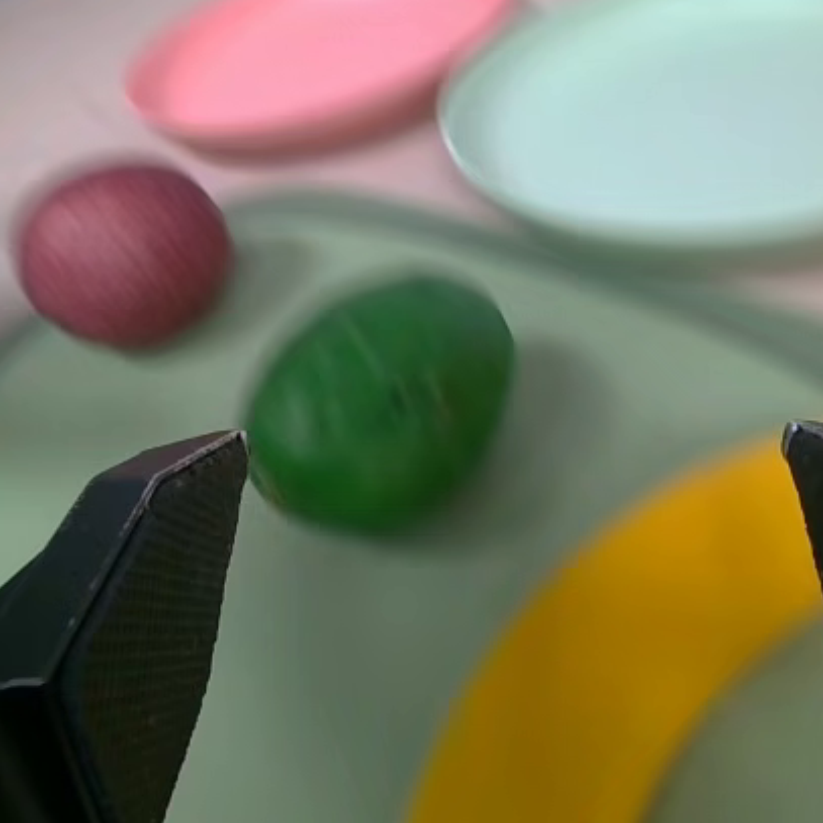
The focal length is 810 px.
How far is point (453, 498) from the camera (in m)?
0.195
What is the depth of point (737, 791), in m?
0.138
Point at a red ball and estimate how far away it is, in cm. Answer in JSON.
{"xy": [122, 245], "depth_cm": 23.1}
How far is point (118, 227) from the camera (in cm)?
23.1
